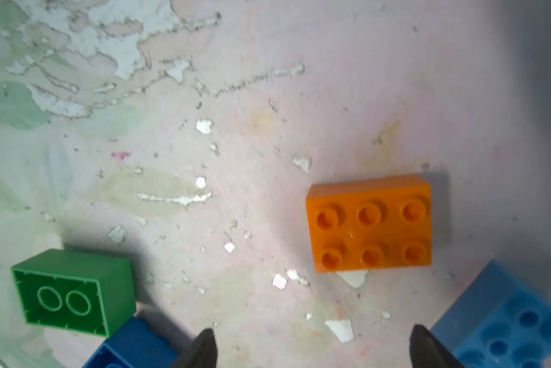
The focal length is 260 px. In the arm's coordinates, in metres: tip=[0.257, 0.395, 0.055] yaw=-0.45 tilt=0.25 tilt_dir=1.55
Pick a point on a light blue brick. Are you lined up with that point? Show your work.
Light blue brick: pixel (508, 338)
Spot straight below the gripper: (315, 276)
Offset right in the picture ≈ 0.081 m
Offset up in the picture ≈ -0.009 m
Picture right, in the arm's axes = (cos(yaw), sin(yaw)) = (cos(-0.45), sin(-0.45)) = (0.900, -0.435)
Picture up, in the arm's axes = (-sin(yaw), cos(yaw)) = (0.435, 0.900)
Move = offset right * picture right + offset up * picture up = 0.081 * (0.900, -0.435) + (-0.009) * (0.435, 0.900) = (0.069, -0.043) m
Goal = tip + move = (0.257, 0.395) + (0.069, -0.043) = (0.326, 0.352) m
Length of the move = sqrt(0.069^2 + (-0.043)^2) = 0.081 m
Lined up (within 0.02 m)? 0.081 >= 0.02, so no
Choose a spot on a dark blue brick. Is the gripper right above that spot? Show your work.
Dark blue brick: pixel (124, 367)
Spot straight below the gripper: (315, 276)
Offset right in the picture ≈ -0.104 m
Offset up in the picture ≈ -0.050 m
Picture right, in the arm's axes = (cos(yaw), sin(yaw)) = (cos(-0.45), sin(-0.45)) = (0.900, -0.435)
Picture up, in the arm's axes = (-sin(yaw), cos(yaw)) = (0.435, 0.900)
Move = offset right * picture right + offset up * picture up = -0.104 * (0.900, -0.435) + (-0.050) * (0.435, 0.900) = (-0.115, 0.000) m
Goal = tip + move = (0.257, 0.395) + (-0.115, 0.000) = (0.142, 0.395) m
Length of the move = sqrt((-0.115)^2 + 0.000^2) = 0.115 m
Lined up (within 0.02 m)? 0.115 >= 0.02, so no
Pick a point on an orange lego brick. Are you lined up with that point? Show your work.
Orange lego brick: pixel (370, 224)
Spot straight below the gripper: (315, 276)
Offset right in the picture ≈ 0.023 m
Offset up in the picture ≈ 0.035 m
Picture right, in the arm's axes = (cos(yaw), sin(yaw)) = (cos(-0.45), sin(-0.45)) = (0.900, -0.435)
Picture up, in the arm's axes = (-sin(yaw), cos(yaw)) = (0.435, 0.900)
Move = offset right * picture right + offset up * picture up = 0.023 * (0.900, -0.435) + 0.035 * (0.435, 0.900) = (0.036, 0.021) m
Goal = tip + move = (0.257, 0.395) + (0.036, 0.021) = (0.293, 0.416) m
Length of the move = sqrt(0.036^2 + 0.021^2) = 0.042 m
Lined up (within 0.02 m)? 0.042 >= 0.02, so no
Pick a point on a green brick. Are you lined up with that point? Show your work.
Green brick: pixel (72, 292)
Spot straight below the gripper: (315, 276)
Offset right in the picture ≈ -0.120 m
Offset up in the picture ≈ -0.006 m
Picture right, in the arm's axes = (cos(yaw), sin(yaw)) = (cos(-0.45), sin(-0.45)) = (0.900, -0.435)
Picture up, in the arm's axes = (-sin(yaw), cos(yaw)) = (0.435, 0.900)
Move = offset right * picture right + offset up * picture up = -0.120 * (0.900, -0.435) + (-0.006) * (0.435, 0.900) = (-0.111, 0.047) m
Goal = tip + move = (0.257, 0.395) + (-0.111, 0.047) = (0.146, 0.442) m
Length of the move = sqrt((-0.111)^2 + 0.047^2) = 0.121 m
Lined up (within 0.02 m)? 0.121 >= 0.02, so no
